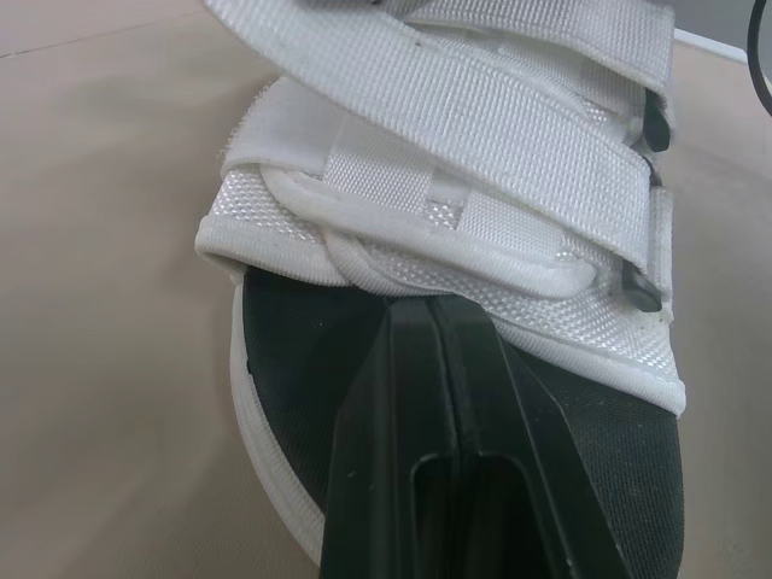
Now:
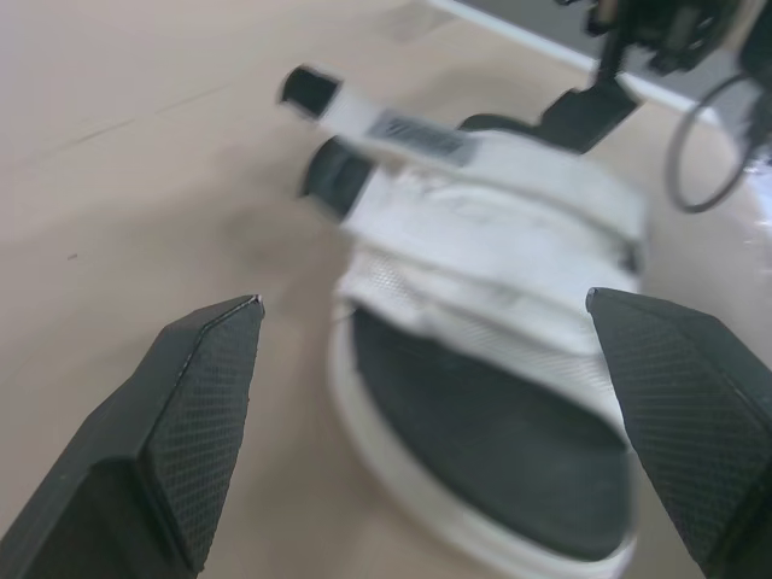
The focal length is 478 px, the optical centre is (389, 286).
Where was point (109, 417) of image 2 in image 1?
on the gripper
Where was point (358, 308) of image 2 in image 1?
moved
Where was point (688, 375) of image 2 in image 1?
on the gripper
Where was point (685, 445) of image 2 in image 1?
on the gripper
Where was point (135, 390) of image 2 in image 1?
on the gripper
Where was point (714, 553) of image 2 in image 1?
on the gripper
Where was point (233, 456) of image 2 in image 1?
on the gripper
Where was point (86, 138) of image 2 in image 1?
out of view
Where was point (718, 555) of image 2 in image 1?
on the gripper
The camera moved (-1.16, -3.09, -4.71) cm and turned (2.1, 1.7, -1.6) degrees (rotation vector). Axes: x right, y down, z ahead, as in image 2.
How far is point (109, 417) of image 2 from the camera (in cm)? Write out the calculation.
Same point in image 1: it moves with the camera, so can't triangulate
Depth ≈ 6.0 cm
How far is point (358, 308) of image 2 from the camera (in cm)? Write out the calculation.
Same point in image 1: it moved, so can't triangulate
Depth ≈ 14.3 cm
